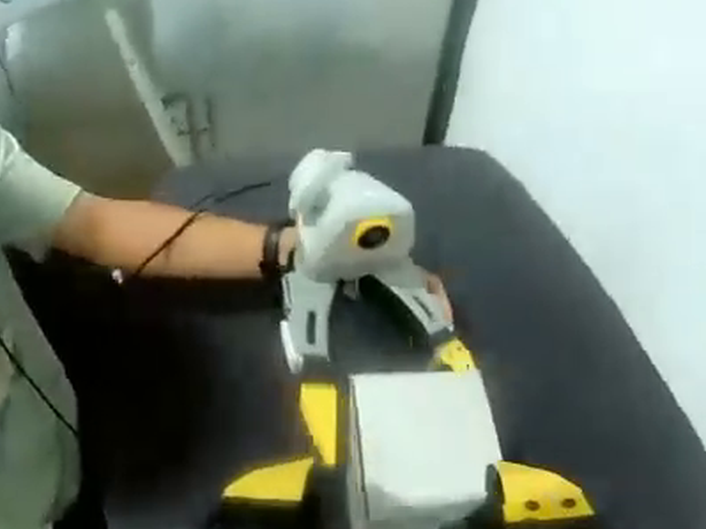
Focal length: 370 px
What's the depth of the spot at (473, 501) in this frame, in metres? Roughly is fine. About 0.13 m.
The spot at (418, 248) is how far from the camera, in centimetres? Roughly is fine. 52 cm, roughly.
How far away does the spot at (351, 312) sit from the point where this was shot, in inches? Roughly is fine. Approximately 17 in.
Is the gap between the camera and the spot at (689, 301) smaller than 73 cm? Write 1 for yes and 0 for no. 1
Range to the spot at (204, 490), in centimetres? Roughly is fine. It's roughly 27 cm from the lens.
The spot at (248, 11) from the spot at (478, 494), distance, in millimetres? Around 924 mm.
